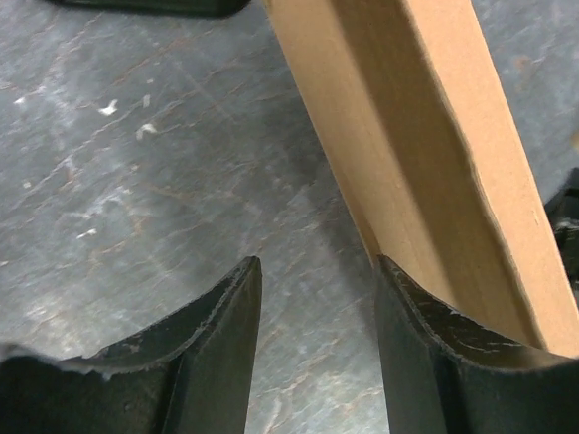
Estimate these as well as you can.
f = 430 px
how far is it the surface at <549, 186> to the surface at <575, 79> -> 12 cm.
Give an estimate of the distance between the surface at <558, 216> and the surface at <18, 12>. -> 34 cm.
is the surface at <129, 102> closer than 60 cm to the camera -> Yes.
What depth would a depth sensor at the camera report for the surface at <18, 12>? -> 26 cm.
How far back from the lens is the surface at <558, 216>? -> 24 cm.
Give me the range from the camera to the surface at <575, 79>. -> 40 cm.
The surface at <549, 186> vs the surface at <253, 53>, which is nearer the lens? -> The surface at <253, 53>.
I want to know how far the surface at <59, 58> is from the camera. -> 26 cm.
